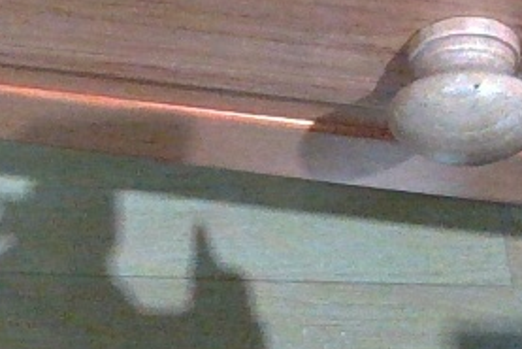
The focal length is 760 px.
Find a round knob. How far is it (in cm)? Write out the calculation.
Pixel: (466, 112)
Endpoints: (469, 17), (469, 165)
Size in pixels = 165 - 17 = 148 px
Real size: about 2.5 cm
Depth = focal length * real size / size in pixels = 760 * 2.5 / 148 = 12.8 cm
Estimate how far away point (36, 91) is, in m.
0.164
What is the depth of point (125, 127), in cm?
17.2
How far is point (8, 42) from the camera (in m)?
0.148
